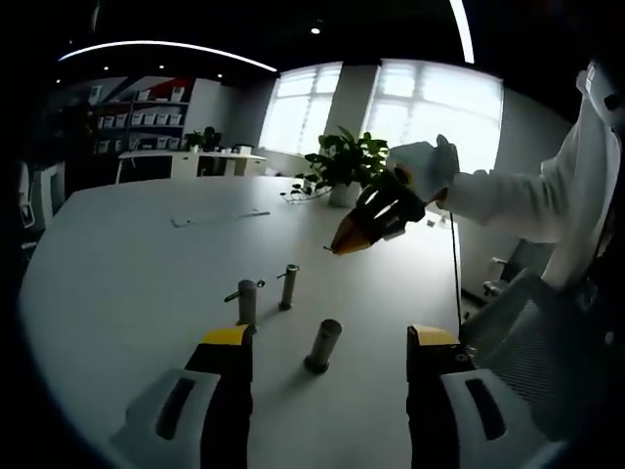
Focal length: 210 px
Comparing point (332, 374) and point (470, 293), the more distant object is point (470, 293).
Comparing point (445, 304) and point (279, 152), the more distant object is point (279, 152).
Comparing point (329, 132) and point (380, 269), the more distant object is point (329, 132).
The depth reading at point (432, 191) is 207 mm.
